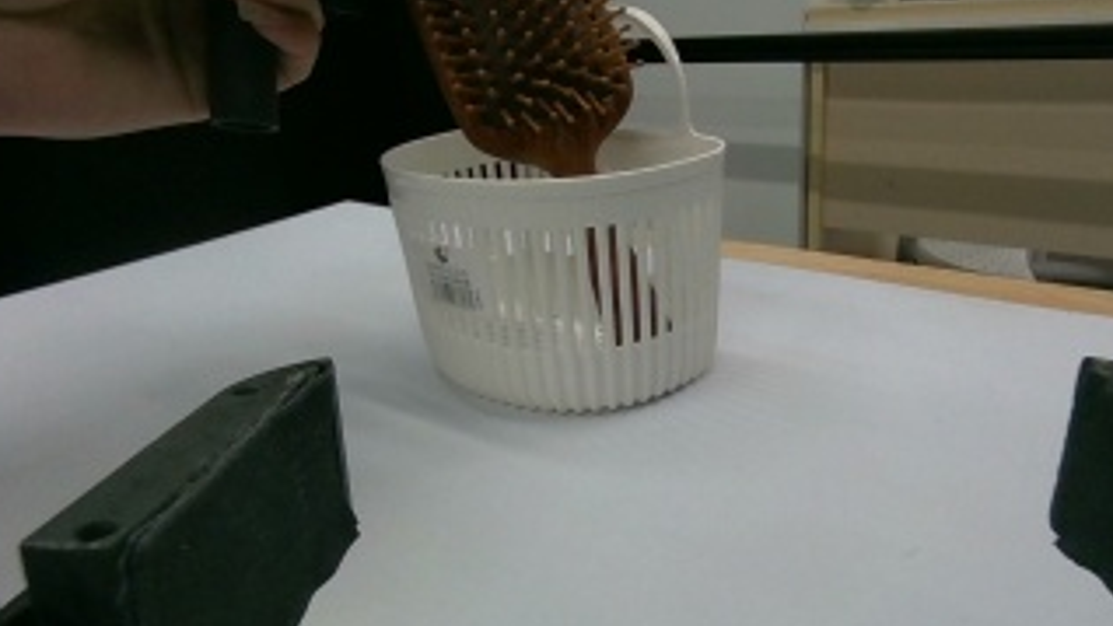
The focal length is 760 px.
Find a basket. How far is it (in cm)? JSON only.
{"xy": [565, 267], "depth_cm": 29.1}
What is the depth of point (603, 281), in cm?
29.6
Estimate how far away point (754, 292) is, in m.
0.445
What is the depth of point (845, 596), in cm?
21.6
